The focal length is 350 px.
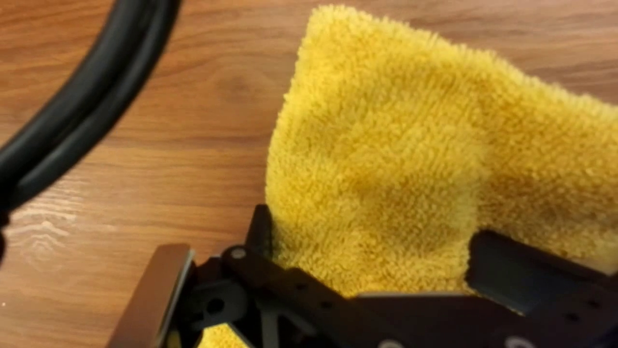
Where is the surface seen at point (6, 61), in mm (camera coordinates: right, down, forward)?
(-156, -58, 182)

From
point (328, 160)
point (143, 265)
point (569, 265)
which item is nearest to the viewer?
point (569, 265)

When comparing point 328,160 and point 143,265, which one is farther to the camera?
point 143,265

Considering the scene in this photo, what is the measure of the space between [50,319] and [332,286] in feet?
0.580

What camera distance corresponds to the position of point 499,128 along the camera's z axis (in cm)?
11.8

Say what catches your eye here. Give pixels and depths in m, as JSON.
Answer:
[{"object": "yellow towel", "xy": [386, 144], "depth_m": 0.129}]

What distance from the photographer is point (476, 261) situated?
5.07 inches

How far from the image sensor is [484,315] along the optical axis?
8.9 cm

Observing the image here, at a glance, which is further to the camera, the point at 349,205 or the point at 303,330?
the point at 349,205

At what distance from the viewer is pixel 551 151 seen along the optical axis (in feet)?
0.374

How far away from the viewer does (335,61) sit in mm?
127

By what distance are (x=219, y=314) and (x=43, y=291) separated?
6.16 inches

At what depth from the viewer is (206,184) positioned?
0.159 metres

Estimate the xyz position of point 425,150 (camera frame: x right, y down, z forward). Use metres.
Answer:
(0.040, -0.009, 0.125)

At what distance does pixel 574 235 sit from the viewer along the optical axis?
0.120 metres

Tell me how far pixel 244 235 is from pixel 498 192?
0.104m

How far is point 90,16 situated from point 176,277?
5.30 inches

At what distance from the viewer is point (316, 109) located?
0.428 feet
